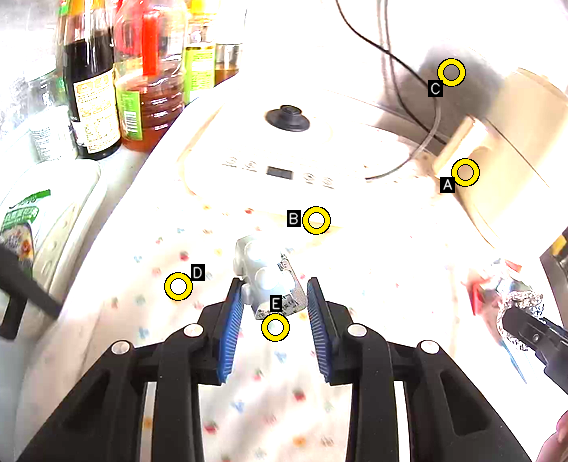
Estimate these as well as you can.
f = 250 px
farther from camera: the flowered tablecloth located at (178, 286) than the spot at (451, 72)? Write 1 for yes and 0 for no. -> 0
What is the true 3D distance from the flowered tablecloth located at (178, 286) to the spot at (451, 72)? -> 503 mm
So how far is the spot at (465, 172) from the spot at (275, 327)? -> 372 mm
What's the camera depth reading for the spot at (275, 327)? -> 155 mm
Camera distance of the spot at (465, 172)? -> 312 mm
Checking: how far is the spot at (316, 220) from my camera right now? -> 205 mm
